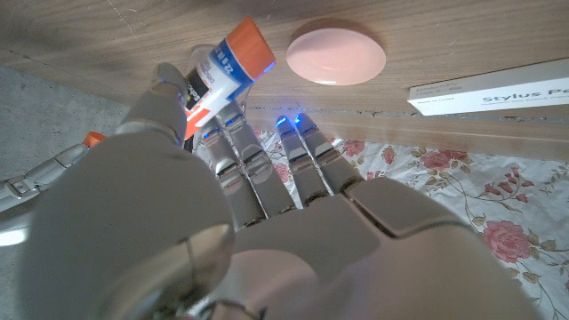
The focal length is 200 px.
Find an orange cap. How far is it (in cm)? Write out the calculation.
Position in the image: (245, 40)
Endpoints: (235, 57), (264, 39)
Apparent span = sqrt((264 - 235)^2 + (57 - 39)^2) = 34 px
Actual span ≈ 1.8 cm
Distance = focal length * actual span / apparent span = 200 * 1.8 / 34 = 10.6 cm
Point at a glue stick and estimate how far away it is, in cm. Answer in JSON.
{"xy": [237, 61], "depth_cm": 11.2}
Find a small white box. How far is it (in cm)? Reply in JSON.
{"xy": [486, 96], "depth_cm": 20.2}
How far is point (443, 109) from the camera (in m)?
0.247
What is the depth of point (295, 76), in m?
0.273
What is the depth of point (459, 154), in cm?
49.7
